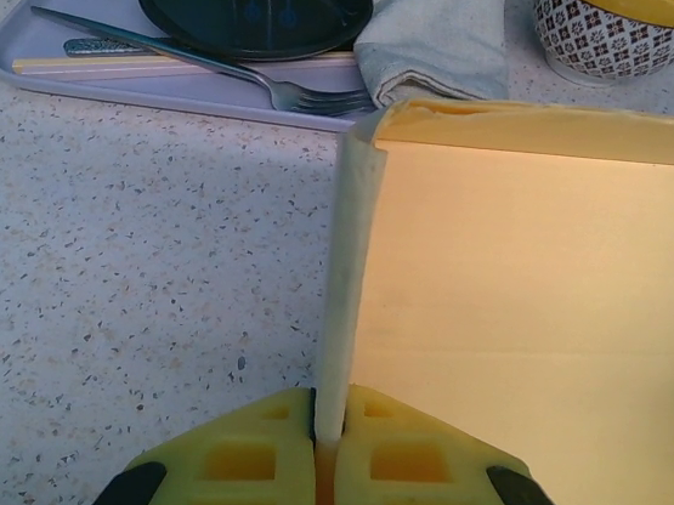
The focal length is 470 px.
Looking from the camera, how much further away is pixel (x=414, y=15) than pixel (x=662, y=368)?
(A) 7.4 centimetres (B) 34.1 centimetres (C) 15.8 centimetres (D) 3.4 centimetres
(C)
